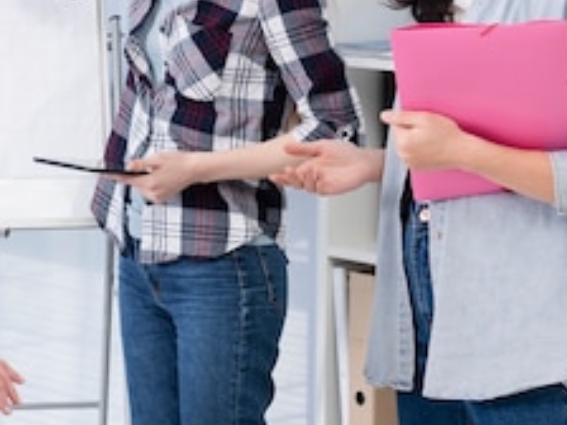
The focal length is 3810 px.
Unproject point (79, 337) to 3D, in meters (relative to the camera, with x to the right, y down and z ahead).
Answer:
(-0.37, 0.23, 6.83)

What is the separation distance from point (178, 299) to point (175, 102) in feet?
0.85

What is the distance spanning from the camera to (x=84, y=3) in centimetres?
550

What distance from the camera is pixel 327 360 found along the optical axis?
6357mm

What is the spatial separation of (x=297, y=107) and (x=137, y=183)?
23 centimetres

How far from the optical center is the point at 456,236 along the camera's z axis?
4331 millimetres

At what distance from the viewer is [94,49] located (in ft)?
18.1

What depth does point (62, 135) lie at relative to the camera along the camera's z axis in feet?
18.1

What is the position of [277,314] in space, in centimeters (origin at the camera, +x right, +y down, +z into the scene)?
(-1, 14, 504)

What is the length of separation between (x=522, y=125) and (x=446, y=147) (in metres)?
0.09

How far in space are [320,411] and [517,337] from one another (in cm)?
220

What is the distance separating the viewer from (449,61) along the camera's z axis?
4.16 metres

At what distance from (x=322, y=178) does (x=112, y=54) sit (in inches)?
37.5

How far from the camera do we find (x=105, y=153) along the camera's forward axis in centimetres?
521

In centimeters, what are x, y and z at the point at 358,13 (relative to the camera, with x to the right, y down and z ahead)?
(12, -33, 635)

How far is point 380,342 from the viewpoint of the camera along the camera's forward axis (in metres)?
4.61

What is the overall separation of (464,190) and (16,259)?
2524mm

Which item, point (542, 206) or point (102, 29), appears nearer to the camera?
point (542, 206)

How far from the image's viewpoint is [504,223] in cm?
428

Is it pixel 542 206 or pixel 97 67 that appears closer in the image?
pixel 542 206
